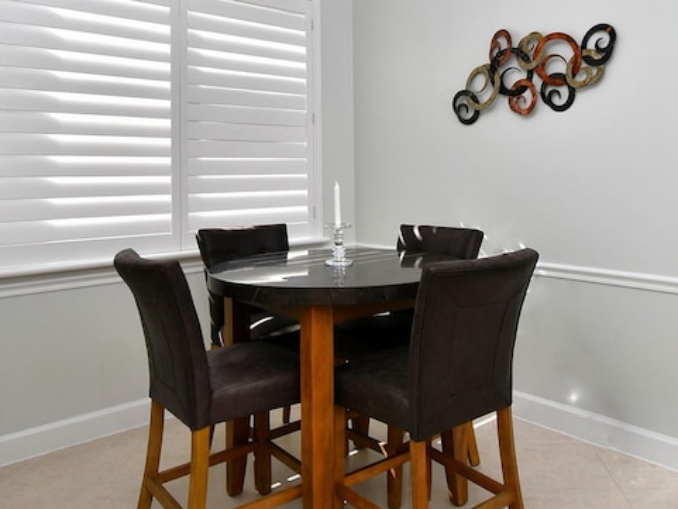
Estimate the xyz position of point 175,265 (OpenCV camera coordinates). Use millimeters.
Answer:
(-458, 31, 1601)

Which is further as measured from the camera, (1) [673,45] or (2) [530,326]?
(2) [530,326]

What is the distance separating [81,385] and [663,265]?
2.73 metres

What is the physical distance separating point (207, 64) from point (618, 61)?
2047mm

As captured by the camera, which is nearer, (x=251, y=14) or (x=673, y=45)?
(x=673, y=45)

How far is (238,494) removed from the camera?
2.28 meters

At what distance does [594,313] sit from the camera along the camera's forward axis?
2751 millimetres

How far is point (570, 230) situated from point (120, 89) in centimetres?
231

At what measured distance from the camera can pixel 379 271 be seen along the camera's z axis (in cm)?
208

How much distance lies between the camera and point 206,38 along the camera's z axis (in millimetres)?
3147

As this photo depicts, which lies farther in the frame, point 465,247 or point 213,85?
point 213,85

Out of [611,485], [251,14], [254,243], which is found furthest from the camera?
[251,14]

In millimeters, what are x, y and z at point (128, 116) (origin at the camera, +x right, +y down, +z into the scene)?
(-1065, -700, 2888)

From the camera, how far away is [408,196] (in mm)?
3565

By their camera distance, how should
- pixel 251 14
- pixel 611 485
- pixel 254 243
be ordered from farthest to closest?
pixel 251 14 → pixel 254 243 → pixel 611 485

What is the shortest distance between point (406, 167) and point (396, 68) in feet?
2.04

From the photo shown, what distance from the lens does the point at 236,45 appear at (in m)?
3.27

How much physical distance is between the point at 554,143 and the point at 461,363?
158cm

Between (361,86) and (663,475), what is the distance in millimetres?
2738

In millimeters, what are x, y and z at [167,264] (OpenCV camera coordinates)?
(-478, 27, 1587)

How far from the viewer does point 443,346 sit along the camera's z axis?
5.36ft

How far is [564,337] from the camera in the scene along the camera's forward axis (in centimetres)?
288

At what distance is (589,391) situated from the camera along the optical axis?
9.16ft
